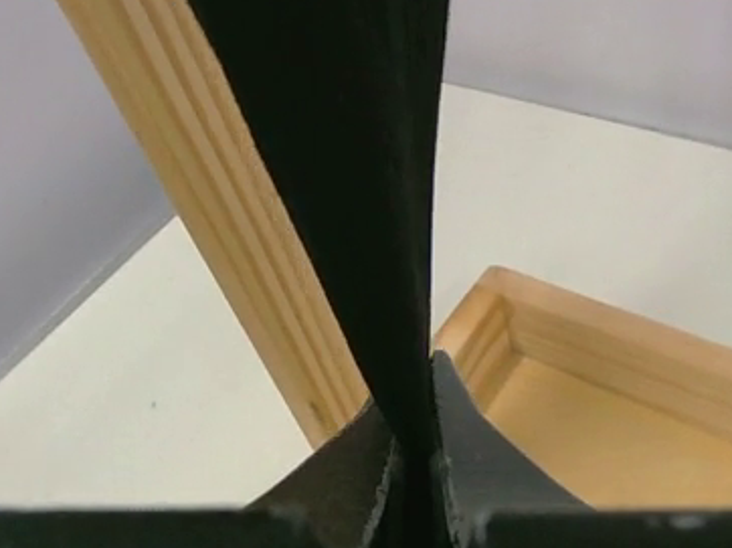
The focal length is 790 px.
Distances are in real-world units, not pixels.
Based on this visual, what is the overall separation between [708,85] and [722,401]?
23.5 cm

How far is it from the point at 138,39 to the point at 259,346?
0.349 feet

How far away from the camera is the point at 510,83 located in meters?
0.57

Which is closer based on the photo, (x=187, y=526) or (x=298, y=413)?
(x=187, y=526)

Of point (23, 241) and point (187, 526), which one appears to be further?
point (23, 241)

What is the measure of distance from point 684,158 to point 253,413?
30.1 centimetres

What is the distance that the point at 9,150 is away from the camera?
53.8 cm

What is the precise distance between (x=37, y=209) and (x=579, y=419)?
40.1 cm

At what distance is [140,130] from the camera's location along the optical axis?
0.18 m

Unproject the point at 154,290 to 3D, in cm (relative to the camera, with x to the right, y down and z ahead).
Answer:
(-13.5, 1.0, 52.2)

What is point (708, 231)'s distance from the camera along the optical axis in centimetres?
43.6

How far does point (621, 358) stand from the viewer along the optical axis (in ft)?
1.16

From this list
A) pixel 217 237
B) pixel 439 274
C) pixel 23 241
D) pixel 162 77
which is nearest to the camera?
pixel 162 77

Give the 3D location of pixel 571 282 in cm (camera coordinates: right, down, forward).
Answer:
(11.6, 0.4, 43.7)

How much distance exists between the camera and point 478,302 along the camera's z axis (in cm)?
37.7

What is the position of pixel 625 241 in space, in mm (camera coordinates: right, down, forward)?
(151, -19, 447)

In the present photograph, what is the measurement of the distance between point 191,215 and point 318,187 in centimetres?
13.5

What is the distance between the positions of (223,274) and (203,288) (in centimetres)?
30.3

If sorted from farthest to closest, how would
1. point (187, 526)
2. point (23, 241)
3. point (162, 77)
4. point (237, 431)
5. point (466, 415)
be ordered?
point (23, 241)
point (237, 431)
point (162, 77)
point (466, 415)
point (187, 526)

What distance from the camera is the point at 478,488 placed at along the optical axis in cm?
8.4

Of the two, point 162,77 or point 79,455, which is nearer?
point 162,77

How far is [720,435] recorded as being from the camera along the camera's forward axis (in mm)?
345

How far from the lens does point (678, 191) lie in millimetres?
462
